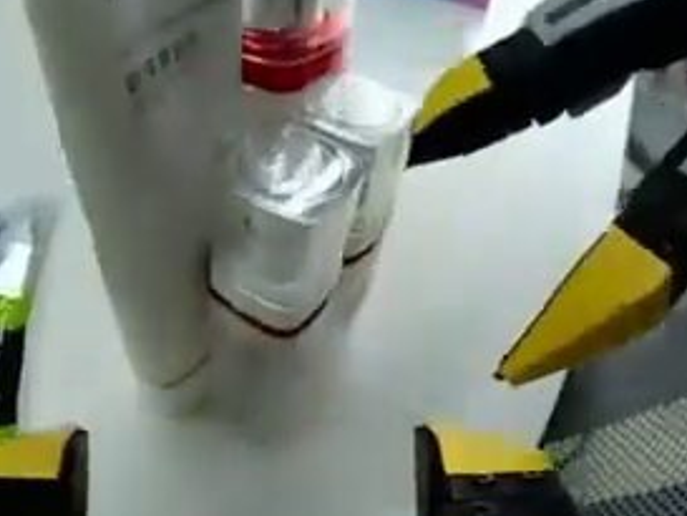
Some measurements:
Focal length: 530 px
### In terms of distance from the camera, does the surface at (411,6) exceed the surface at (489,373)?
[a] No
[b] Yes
b

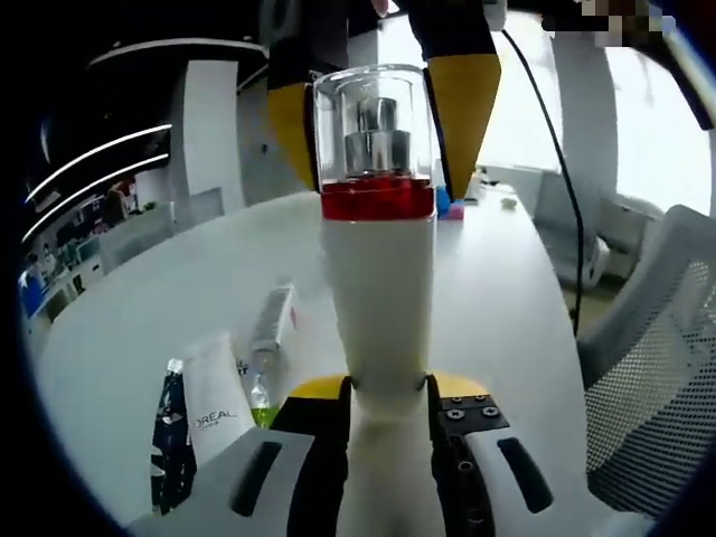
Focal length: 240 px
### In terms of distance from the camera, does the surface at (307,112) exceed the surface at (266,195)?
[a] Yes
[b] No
b

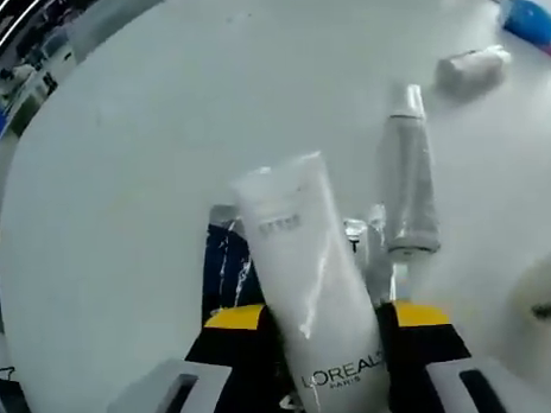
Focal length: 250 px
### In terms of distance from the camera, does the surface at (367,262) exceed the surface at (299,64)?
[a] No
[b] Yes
a

